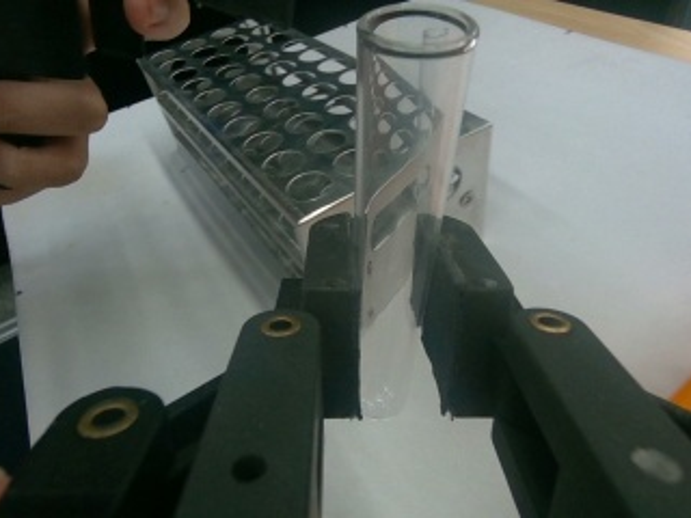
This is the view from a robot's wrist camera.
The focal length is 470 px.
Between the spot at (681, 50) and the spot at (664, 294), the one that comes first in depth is the spot at (664, 294).
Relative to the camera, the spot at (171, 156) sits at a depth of 14.8 inches.
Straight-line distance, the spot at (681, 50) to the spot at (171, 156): 17.9 inches.
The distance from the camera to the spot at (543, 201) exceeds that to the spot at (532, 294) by 1.8 inches.
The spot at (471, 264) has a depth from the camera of 3.1 inches.
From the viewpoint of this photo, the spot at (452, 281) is 3.0 inches away.
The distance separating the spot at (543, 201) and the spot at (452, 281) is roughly 8.9 inches.
